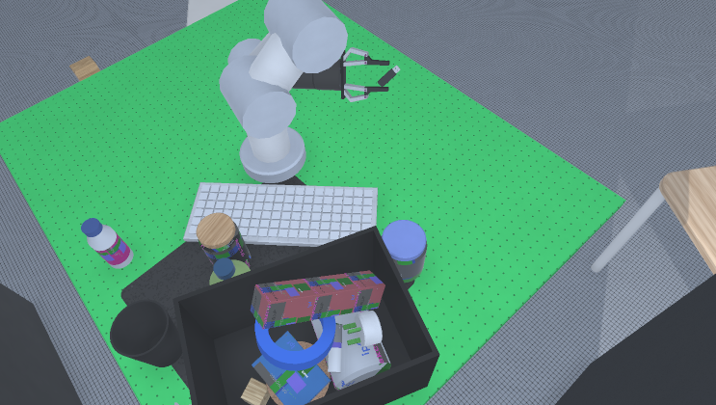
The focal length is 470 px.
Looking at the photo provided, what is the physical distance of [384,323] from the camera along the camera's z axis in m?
0.778

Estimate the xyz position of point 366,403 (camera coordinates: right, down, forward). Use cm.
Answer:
(1.1, 27.8, 65.3)

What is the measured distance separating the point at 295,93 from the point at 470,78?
1.138 m

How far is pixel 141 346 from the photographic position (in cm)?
74.2

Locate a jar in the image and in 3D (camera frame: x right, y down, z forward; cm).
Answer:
[222, 239], at (-21.4, 5.8, 73.4)

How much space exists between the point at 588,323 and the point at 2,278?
1.884 meters

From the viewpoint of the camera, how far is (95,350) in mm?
1403

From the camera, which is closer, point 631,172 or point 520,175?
point 520,175

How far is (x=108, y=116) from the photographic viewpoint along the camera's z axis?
1.069 m

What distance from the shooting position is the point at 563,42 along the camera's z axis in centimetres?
211.0

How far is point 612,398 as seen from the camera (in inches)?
29.84

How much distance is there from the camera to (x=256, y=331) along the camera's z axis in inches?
24.64

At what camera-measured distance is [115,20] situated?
2329mm

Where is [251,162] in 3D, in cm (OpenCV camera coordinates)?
(-21.5, -8.0, 93.4)

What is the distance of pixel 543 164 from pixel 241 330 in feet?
2.151

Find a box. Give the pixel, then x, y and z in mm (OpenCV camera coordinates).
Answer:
(291, 382), at (-95, 255, 666)

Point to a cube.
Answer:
(255, 393)

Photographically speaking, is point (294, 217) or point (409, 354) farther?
point (294, 217)

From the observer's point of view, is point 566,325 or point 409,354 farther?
point 566,325

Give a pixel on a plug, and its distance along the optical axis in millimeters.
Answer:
(365,329), 644 millimeters

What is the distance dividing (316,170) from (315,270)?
303 mm
